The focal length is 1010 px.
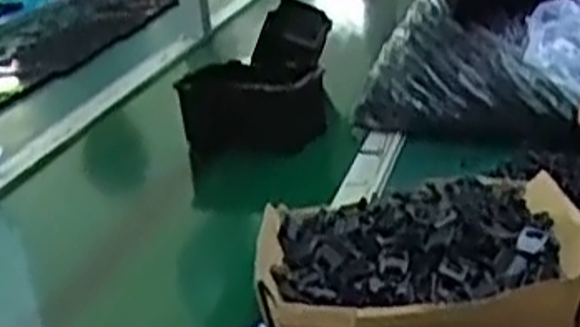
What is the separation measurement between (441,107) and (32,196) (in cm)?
137.8

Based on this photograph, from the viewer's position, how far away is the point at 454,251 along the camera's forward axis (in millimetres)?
678

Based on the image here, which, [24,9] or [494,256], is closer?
[494,256]

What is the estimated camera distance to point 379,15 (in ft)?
8.68

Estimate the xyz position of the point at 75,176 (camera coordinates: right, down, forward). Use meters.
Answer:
(-0.475, 0.030, 2.235)

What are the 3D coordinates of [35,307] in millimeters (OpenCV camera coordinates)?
(-584, 332, 2309)

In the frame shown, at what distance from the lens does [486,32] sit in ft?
3.38

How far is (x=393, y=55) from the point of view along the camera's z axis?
111.5 cm

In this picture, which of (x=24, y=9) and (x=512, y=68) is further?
(x=24, y=9)

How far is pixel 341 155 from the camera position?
3.746 ft

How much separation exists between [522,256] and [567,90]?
13.33 inches

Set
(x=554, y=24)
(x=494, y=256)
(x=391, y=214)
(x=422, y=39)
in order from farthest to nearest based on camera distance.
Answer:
(x=422, y=39), (x=554, y=24), (x=391, y=214), (x=494, y=256)

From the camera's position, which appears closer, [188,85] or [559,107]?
[559,107]

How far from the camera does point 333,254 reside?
0.73m

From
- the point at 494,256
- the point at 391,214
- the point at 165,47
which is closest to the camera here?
the point at 494,256

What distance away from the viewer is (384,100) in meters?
1.11

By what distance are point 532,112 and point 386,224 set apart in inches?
12.20

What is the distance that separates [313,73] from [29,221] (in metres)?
1.25

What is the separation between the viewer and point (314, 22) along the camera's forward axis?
1311 millimetres

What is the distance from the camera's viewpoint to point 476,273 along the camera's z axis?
2.182 ft

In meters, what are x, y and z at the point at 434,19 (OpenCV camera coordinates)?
(0.153, -0.152, 1.067)

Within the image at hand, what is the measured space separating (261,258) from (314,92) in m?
0.48
